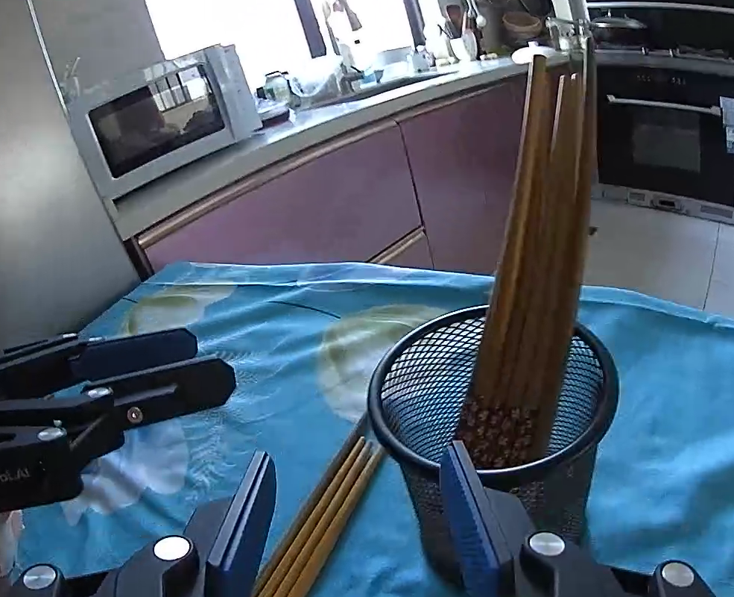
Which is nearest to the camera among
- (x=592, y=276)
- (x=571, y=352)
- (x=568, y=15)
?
(x=571, y=352)

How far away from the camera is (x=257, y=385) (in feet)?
1.143

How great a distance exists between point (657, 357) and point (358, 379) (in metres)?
0.213

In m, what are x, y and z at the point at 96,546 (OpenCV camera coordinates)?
(-0.184, 0.162, 0.235)

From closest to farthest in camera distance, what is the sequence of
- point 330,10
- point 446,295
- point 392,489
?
point 392,489 < point 446,295 < point 330,10

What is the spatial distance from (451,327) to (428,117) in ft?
3.853

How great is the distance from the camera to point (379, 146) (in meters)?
1.113

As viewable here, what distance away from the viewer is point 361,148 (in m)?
1.070

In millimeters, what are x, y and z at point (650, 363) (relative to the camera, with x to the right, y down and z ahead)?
(187, 38, 258)

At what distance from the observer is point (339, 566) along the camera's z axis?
0.662 ft

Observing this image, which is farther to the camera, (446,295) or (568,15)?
(568,15)

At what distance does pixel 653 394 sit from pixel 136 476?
0.358 m

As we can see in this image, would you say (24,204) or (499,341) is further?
(24,204)

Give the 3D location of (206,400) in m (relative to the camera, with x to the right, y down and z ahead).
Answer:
(-0.057, 0.035, 0.153)

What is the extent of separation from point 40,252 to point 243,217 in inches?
16.55

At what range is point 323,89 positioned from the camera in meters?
1.521

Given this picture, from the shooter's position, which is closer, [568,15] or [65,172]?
[65,172]

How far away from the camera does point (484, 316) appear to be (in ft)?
0.638

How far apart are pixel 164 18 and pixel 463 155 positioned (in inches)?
43.24

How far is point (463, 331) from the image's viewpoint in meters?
0.196

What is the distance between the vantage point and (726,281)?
1.389m

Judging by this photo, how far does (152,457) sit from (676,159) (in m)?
2.372

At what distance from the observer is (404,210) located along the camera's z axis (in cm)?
122.6
